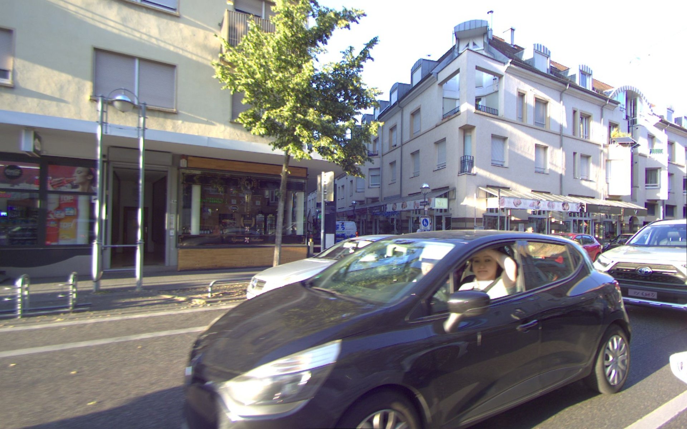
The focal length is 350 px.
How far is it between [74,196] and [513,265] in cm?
1182

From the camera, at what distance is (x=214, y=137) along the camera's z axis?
10249mm

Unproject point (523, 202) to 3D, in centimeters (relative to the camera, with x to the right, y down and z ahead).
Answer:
(940, -72, 1867)

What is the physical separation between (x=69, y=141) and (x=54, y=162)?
0.71 meters

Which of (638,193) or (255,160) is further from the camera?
(638,193)

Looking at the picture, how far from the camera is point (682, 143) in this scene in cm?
3361

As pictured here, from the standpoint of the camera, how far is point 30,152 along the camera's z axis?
9399 millimetres

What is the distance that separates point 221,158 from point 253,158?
1.06 meters

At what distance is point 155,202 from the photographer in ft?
47.9

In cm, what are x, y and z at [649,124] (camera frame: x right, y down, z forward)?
(2565, -755, 2980)

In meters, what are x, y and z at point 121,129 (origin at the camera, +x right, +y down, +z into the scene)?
(-5.79, -2.18, 9.10)

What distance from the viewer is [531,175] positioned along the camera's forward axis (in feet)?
69.6

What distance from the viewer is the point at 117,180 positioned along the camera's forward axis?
15274 millimetres

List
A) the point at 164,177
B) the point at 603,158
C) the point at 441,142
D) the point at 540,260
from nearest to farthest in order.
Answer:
the point at 540,260 < the point at 164,177 < the point at 441,142 < the point at 603,158

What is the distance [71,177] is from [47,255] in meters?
2.17

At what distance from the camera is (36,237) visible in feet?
31.6

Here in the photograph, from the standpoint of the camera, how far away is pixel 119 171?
1308 cm

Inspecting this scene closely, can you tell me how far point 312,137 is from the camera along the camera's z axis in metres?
7.76

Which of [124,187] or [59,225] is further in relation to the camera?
[124,187]

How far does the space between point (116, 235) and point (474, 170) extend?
684 inches

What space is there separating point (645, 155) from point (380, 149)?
71.4 ft

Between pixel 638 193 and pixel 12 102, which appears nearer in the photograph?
pixel 12 102

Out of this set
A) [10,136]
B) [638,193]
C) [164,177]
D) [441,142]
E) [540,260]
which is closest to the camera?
[540,260]
